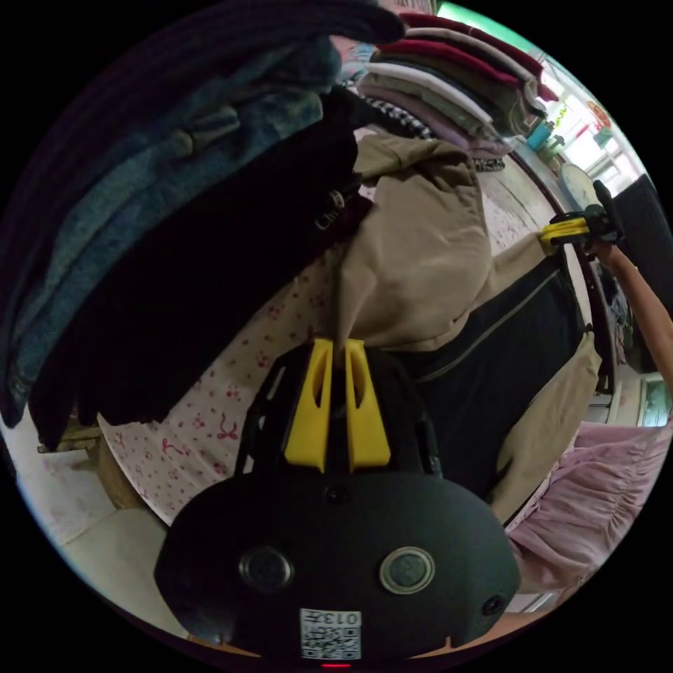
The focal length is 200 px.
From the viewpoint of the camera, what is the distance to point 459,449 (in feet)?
0.588

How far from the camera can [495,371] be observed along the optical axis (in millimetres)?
197

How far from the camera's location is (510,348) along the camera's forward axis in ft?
0.668

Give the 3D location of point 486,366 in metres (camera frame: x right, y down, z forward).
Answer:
(0.178, 0.029, 0.199)

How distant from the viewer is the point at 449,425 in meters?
0.184

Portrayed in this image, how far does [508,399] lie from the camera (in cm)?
18.9

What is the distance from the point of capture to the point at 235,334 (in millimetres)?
203

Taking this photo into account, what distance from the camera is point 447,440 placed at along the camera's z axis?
0.592 ft

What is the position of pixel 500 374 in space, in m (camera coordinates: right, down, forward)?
(0.201, 0.040, 0.196)

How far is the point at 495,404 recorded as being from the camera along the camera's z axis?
0.188m

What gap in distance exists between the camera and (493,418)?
18.5 centimetres

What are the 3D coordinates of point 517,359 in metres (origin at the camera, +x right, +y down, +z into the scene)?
(0.237, 0.024, 0.200)
